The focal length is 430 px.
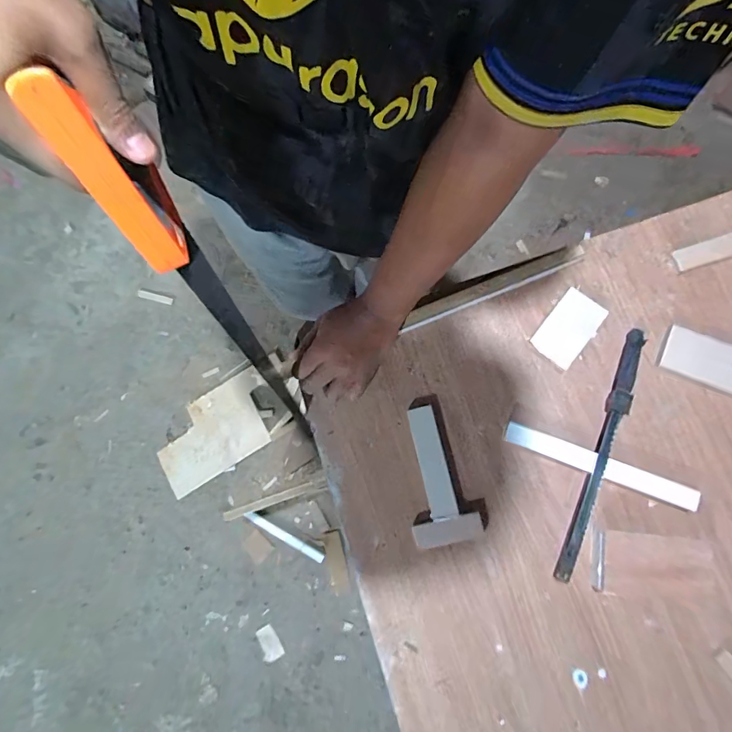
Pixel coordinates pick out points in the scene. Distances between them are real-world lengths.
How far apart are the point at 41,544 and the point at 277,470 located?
73.3 cm

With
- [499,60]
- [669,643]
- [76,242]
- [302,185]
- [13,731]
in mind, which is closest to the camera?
[499,60]

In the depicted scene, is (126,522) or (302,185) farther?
(126,522)

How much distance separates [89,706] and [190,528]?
1.680 ft

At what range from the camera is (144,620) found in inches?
46.62

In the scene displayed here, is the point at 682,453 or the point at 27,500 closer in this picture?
the point at 682,453

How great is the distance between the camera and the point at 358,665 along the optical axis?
1141mm

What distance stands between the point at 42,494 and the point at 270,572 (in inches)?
29.23

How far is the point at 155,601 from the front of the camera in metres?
1.20

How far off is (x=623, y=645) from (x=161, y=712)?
123.5cm

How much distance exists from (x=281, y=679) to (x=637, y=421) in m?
1.15

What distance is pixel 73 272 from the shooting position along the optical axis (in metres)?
1.40

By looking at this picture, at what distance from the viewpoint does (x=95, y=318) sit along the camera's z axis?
1.37 m

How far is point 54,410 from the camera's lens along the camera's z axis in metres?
1.32

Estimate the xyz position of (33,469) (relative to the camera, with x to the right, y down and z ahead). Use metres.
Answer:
(-1.018, 0.316, 1.305)

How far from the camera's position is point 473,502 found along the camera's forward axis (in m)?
0.50

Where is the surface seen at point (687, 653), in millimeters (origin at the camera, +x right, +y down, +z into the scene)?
(350, 314, 464)

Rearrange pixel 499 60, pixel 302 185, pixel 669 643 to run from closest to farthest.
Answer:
pixel 499 60 < pixel 302 185 < pixel 669 643

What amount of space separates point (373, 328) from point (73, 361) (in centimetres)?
127.0

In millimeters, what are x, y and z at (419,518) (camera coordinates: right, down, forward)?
(63, 179, 500)

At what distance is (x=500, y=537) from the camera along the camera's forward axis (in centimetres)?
48.9

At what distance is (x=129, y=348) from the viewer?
1355 millimetres

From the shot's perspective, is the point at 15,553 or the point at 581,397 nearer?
the point at 581,397
